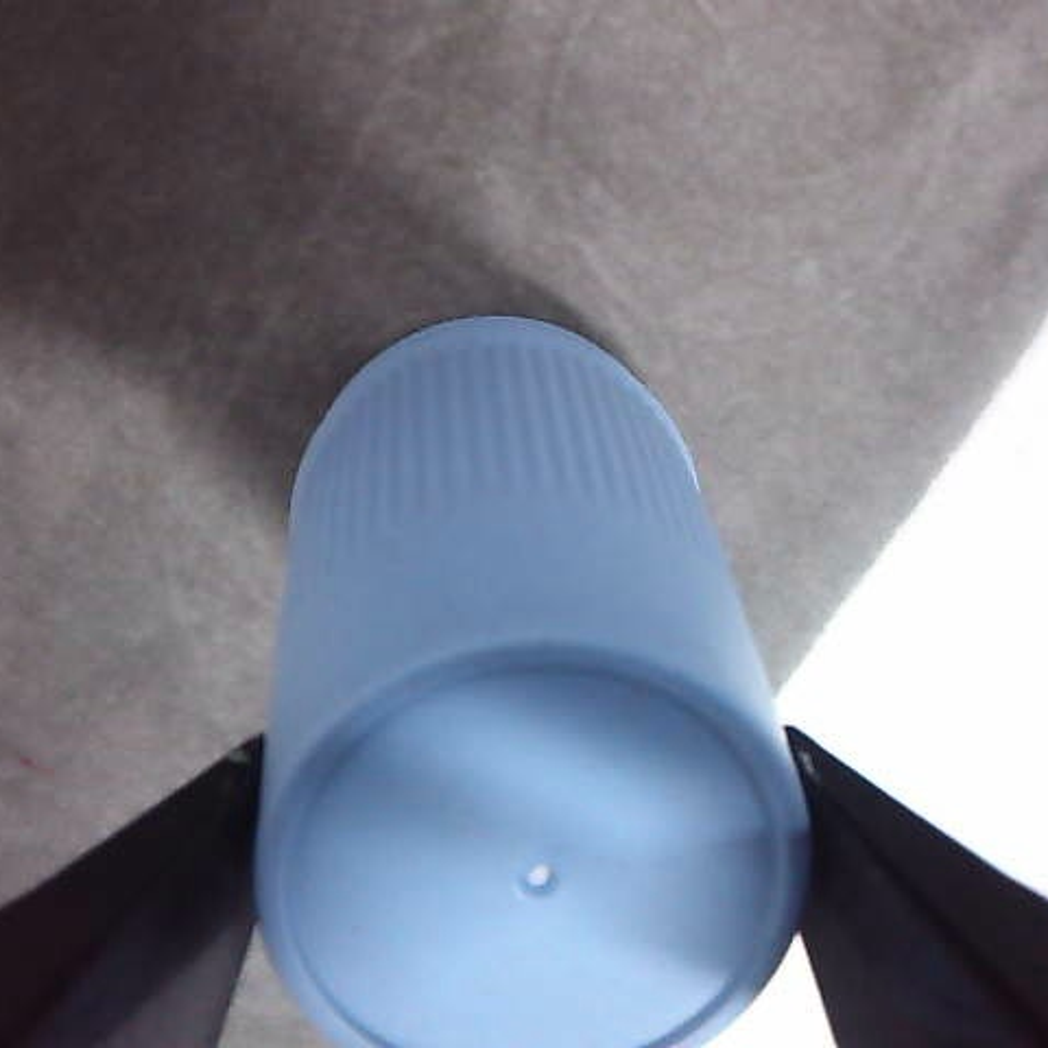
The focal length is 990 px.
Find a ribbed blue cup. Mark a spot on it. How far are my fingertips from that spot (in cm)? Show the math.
Where the fingertips would meet: pixel (533, 763), depth ~ 12.3 cm
Ribbed blue cup: pixel (536, 839), depth ~ 9.9 cm
Forward = object depth - fingertip depth = 9.9 - 12.3 = -2.4 cm
Right of the fingertips ~ 0.0 cm
Down from the fingertips ~ 0.2 cm
Distance = sqrt(forward**2 + right**2 + down**2) = sqrt((-2.4)**2 + 0.0**2 + 0.2**2) = 2.4 cm
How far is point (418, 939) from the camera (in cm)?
10.2
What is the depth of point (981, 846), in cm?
26.1
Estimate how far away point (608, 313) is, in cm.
21.0
